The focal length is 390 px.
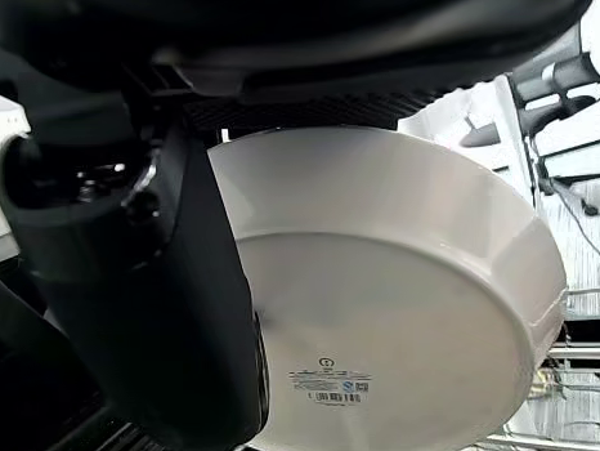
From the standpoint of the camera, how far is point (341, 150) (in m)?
0.117

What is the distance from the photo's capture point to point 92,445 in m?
0.207

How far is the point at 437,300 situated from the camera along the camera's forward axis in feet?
0.401

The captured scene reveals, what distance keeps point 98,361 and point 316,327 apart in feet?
0.258

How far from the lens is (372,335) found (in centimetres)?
13.2

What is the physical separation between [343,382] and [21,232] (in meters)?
0.125

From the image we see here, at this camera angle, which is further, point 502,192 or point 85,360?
point 502,192

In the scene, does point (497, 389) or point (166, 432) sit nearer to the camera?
point (166, 432)

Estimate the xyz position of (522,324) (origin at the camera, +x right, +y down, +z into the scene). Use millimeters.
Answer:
(68, 31, 128)

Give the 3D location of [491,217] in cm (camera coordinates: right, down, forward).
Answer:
(5.8, -0.3, 12.6)

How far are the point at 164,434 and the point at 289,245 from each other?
0.189 ft

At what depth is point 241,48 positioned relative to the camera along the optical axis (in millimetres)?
47

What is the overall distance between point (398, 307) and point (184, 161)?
0.089 metres

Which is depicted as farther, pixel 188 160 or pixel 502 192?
pixel 502 192

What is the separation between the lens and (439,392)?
14.8 centimetres

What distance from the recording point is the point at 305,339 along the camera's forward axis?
13.5 centimetres

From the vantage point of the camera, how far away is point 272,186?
4.49 inches

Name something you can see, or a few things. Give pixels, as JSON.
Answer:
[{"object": "white plate", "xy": [395, 295]}]
